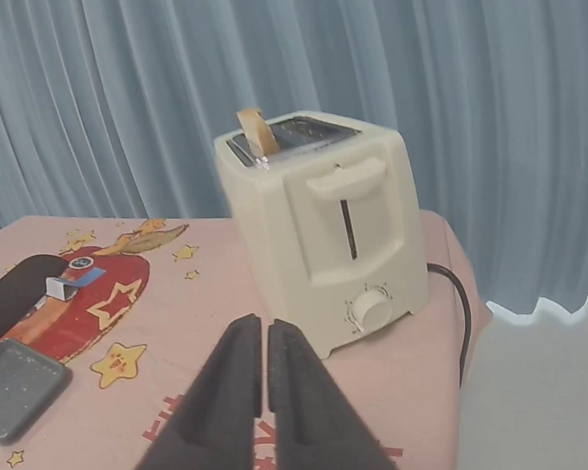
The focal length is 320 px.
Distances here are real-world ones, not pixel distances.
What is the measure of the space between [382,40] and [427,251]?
0.600 metres

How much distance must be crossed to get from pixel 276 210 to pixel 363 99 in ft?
2.355

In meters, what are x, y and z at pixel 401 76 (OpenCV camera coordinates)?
(0.281, -0.388, 0.726)

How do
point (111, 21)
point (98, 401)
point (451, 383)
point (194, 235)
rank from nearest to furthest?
point (451, 383), point (98, 401), point (194, 235), point (111, 21)

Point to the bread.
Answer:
(249, 131)

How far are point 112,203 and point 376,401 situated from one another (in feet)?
4.954

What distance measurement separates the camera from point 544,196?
0.794 m

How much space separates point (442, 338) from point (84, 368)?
1.095 ft

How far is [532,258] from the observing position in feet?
3.027

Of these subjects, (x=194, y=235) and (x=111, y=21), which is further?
(x=111, y=21)

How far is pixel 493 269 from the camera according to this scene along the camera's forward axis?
1.027m

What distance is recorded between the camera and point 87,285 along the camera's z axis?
43.1cm

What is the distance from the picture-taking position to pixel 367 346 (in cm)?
26.4

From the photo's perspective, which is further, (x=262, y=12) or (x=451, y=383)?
(x=262, y=12)

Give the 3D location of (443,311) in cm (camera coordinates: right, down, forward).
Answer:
(12.9, 7.0, 27.2)

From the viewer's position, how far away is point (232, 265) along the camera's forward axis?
0.409 m

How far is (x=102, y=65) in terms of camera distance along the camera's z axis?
96.2 cm

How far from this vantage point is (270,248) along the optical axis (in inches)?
8.38
